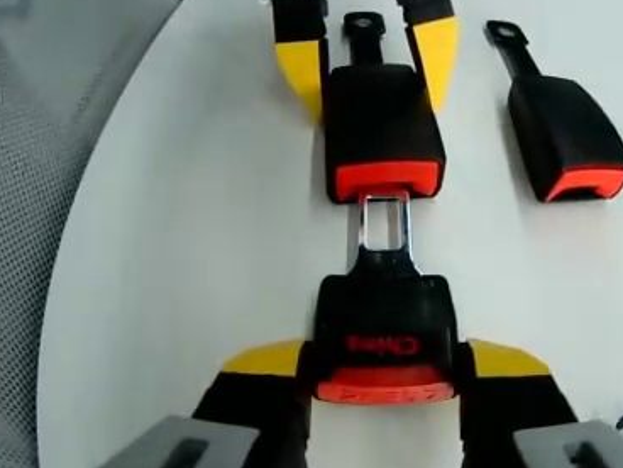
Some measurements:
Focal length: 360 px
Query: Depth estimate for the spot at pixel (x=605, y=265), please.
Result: Approximately 5.0 inches.
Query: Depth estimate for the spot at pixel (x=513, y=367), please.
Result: Approximately 3.3 inches.
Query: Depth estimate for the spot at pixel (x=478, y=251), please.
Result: Approximately 5.6 inches.
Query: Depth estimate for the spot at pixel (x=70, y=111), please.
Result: Approximately 8.2 inches.
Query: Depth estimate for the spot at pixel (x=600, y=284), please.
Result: Approximately 4.9 inches.
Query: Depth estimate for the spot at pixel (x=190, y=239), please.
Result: Approximately 6.5 inches.
